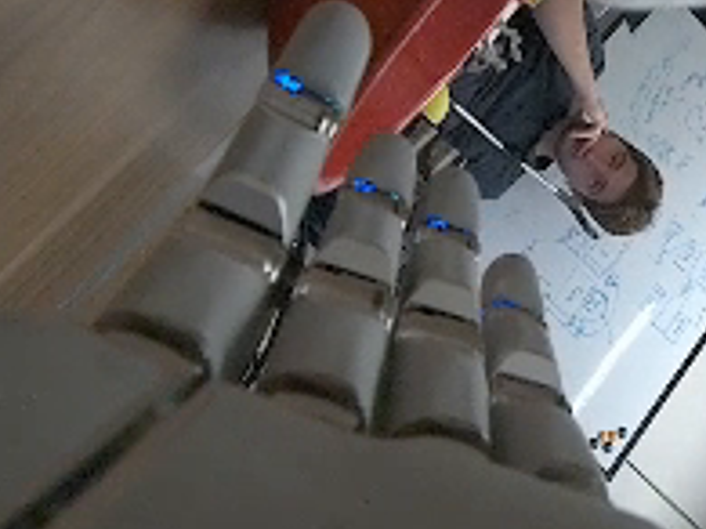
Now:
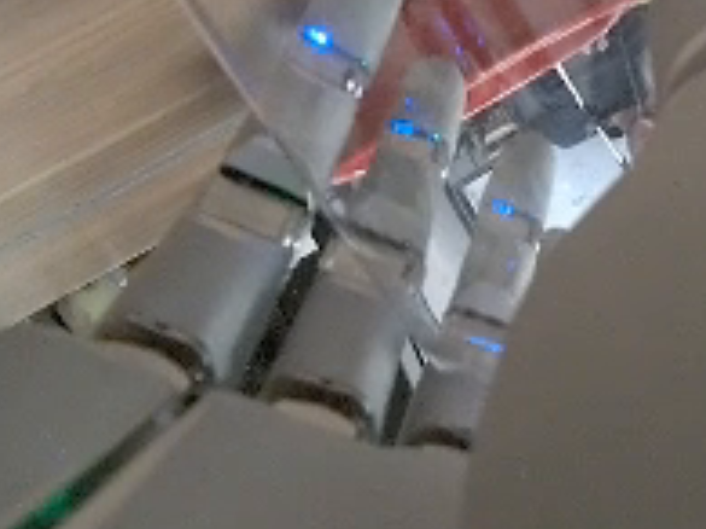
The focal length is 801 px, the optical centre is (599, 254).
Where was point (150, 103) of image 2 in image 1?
[132, 125]
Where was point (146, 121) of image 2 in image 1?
[130, 154]
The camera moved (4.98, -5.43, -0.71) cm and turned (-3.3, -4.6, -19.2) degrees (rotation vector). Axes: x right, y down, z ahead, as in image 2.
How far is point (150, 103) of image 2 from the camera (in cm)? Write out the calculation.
In image 1: (132, 125)
Lens distortion: small, but non-square pixels can throw off triangulation
Depth by eye ≈ 29.6 cm
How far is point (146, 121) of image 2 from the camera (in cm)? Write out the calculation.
In image 1: (130, 154)
Lens distortion: small, but non-square pixels can throw off triangulation
Depth by eye ≈ 31.1 cm
